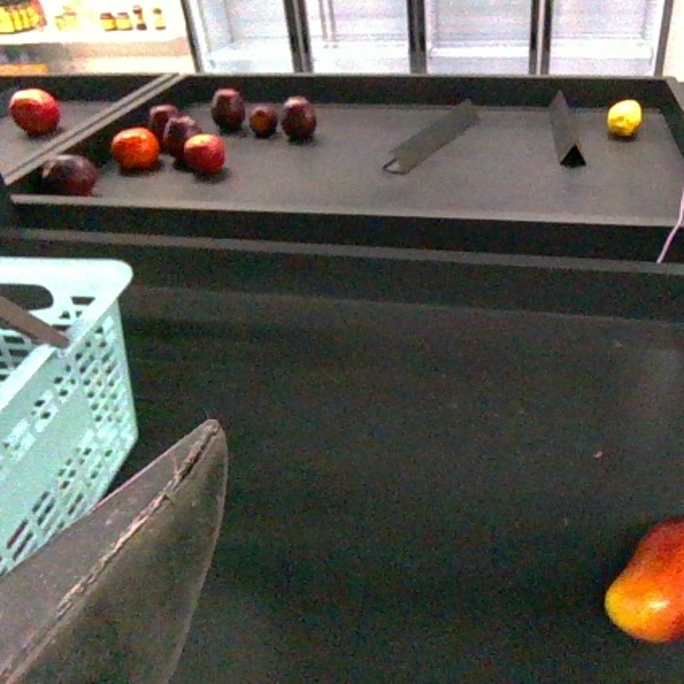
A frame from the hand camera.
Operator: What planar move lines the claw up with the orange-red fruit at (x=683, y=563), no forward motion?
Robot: right 16.7 cm, down 31.9 cm
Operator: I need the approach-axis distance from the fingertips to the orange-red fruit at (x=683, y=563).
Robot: 22.7 cm
